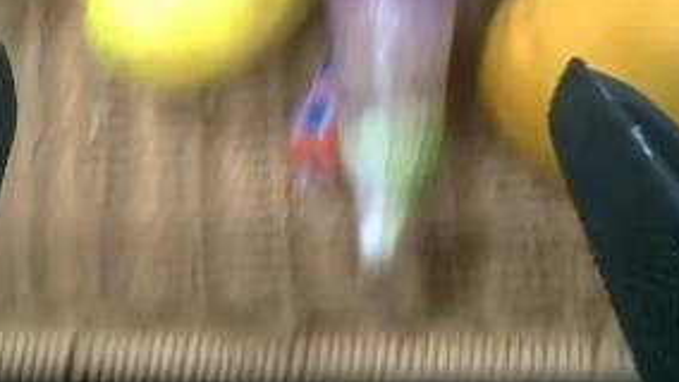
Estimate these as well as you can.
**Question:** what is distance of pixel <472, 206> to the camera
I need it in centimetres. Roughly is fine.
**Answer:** 27cm

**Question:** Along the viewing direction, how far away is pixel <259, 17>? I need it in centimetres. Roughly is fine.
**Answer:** 23cm

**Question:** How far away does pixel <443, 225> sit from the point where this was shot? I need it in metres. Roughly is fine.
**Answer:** 0.27m

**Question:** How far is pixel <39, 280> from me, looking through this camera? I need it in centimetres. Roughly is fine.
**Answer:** 25cm

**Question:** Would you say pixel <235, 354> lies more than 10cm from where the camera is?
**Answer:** yes

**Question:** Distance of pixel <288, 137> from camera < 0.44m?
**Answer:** yes

